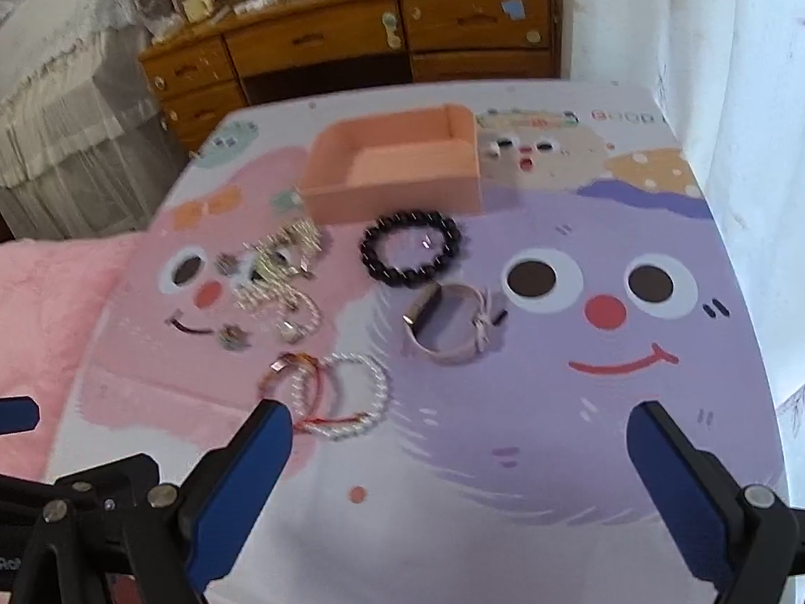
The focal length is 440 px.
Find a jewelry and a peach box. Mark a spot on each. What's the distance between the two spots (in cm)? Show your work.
Jewelry: at (416, 277), depth: about 35.2 cm
Peach box: at (369, 168), depth: about 46.3 cm
Gap across the image: about 13.8 cm
Depth gap = 46.3 - 35.2 = 11.1 cm
Total distance = sqrt(gap across the image^2 + depth gap^2) = sqrt(13.8^2 + 11.1^2) = 17.7 cm
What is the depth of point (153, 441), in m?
0.283
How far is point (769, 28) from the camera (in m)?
0.213
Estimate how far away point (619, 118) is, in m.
0.486
